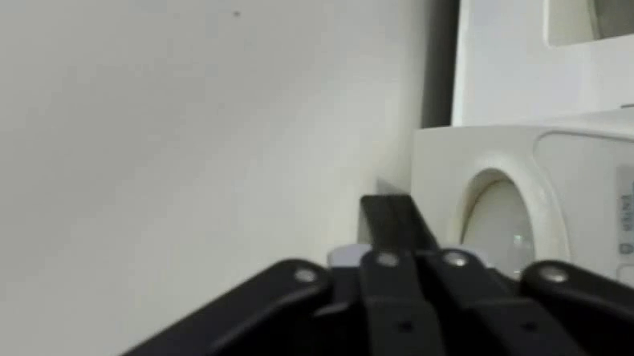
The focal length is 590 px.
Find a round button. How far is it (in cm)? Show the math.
Pixel: (498, 224)
Edges: (471, 211), (532, 238)
Span in pixels = √((532 - 471)² + (238 - 211)²) = 67 px
Actual span ≈ 1.9 cm
Distance = focal length · actual span / span in pixels = 590 · 1.9 / 67 = 16.7 cm
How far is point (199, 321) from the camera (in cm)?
10.6
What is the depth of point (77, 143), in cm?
11.1
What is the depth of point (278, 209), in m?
0.160
